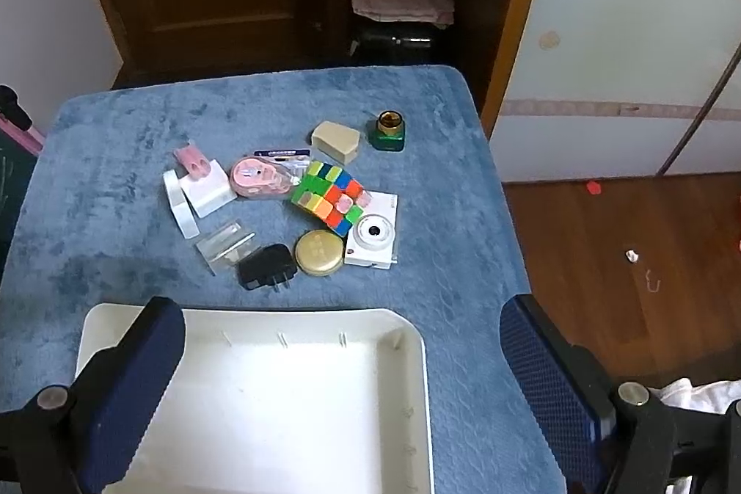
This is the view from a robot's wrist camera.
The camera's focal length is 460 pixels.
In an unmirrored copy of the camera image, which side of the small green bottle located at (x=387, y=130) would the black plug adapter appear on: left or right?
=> Left
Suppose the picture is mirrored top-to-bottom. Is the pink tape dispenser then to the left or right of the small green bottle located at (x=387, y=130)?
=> Left
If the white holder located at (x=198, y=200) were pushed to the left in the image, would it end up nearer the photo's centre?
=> No
